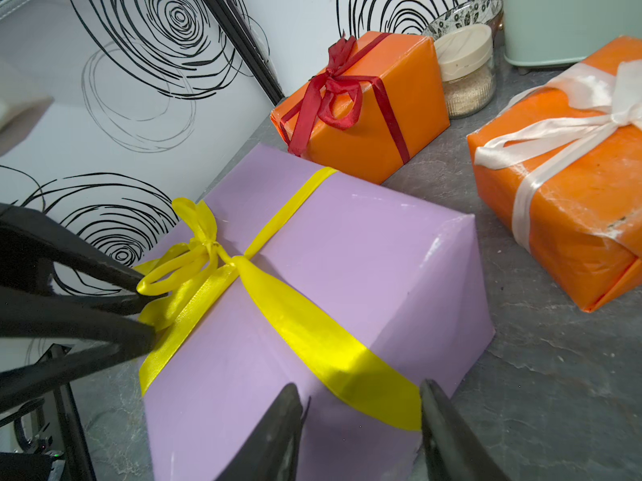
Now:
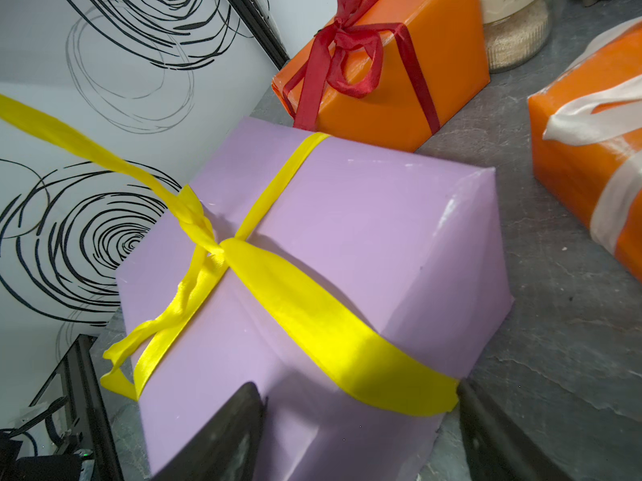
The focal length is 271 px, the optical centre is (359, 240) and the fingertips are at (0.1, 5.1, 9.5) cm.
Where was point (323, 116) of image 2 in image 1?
[313, 142]
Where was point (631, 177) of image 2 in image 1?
[527, 190]
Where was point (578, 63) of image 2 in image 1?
[500, 113]
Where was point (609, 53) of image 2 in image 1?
[519, 109]
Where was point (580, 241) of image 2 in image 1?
[510, 245]
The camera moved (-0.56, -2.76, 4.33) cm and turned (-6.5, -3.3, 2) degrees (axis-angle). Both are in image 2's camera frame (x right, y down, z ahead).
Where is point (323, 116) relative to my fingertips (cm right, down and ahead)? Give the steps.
Same point in image 1: (313, 142)
Lens distortion: small
With the camera's turn undone = (313, 142) rotated by (6.5, 3.3, -2) degrees = (323, 108)
Shift in y = 108 - 116 = -8 px, too small to triangulate
Estimated depth ~ 23.2 cm
Right of the camera ~ -3.1 cm
Down from the camera ~ -9.9 cm
Offset = (right, down, depth) - fingertips = (-3.1, -9.9, 23.2) - (0.1, 5.1, 9.5) = (-3.2, -15.0, 13.7) cm
Would closing now pinch that exact spot? no
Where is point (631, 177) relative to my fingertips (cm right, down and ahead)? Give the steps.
Same point in image 1: (527, 190)
Lens distortion: small
With the camera's turn undone = (527, 190) rotated by (6.5, 3.3, -2) degrees = (552, 148)
Shift in x = 552 - 631 = -79 px
Pixels from centre = 552 - 359 = 193 px
Depth = (focal length * move right - pixels from centre * move ahead) / shift = (271 * (-0.56) - 193 * 4.33) / (-79) = (-151.76 - 835.69) / (-79) = -987.45 / (-79) = 12.5 cm
Right of the camera ~ 12.6 cm
Down from the camera ~ -2.7 cm
Offset = (right, down, depth) - fingertips = (12.6, -2.7, 12.5) - (0.1, 5.1, 9.5) = (12.5, -7.8, 3.0) cm
Would closing now pinch that exact spot? no
